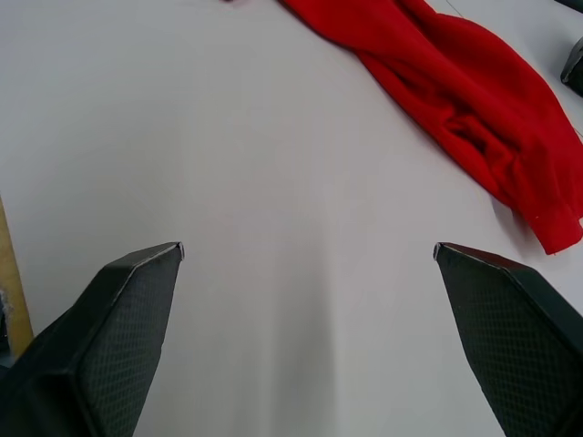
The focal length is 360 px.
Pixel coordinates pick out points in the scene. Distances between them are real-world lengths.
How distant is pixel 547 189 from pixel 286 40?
0.192m

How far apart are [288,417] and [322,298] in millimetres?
48

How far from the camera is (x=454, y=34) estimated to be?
28.5 cm

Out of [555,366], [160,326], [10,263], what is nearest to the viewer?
[555,366]

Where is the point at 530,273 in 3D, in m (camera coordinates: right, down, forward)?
(0.047, 0.012, 0.069)

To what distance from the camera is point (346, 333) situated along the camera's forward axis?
0.151 meters

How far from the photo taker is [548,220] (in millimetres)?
211

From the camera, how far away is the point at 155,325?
0.081 m

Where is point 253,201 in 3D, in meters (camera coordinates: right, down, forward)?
(-0.018, -0.006, 0.169)

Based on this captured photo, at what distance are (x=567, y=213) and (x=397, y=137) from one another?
10.8cm

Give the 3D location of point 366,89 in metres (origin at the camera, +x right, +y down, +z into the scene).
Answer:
(0.051, -0.086, 0.245)

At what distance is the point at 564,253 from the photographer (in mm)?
228

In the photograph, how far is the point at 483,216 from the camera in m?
0.220

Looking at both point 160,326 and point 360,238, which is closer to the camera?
point 160,326

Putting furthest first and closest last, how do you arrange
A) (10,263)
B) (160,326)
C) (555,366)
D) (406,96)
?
(406,96)
(10,263)
(160,326)
(555,366)

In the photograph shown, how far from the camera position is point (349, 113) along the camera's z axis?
227mm

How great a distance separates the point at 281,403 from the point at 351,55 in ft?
0.757

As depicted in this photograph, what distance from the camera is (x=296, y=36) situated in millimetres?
248

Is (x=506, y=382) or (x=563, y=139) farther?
(x=563, y=139)

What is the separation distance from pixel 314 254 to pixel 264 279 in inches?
1.09

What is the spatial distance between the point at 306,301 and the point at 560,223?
0.165m

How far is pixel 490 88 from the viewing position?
0.920ft

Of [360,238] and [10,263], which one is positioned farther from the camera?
[360,238]
